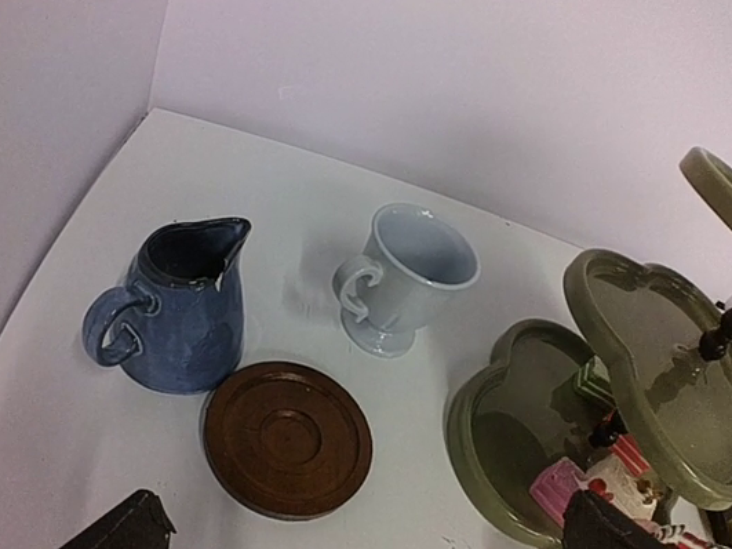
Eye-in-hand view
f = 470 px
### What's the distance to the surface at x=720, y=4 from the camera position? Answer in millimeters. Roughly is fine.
Maybe 408 millimeters.

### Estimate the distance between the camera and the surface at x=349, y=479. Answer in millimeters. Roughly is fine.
275 millimeters.

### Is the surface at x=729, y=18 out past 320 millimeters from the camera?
yes

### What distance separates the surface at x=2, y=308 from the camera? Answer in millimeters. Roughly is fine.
Somewhere near 257 millimeters.

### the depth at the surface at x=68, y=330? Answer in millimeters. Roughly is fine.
I'd say 275 millimeters.

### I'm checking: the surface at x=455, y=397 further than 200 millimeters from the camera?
yes

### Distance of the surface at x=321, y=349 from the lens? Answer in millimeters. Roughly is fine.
Around 354 millimeters.

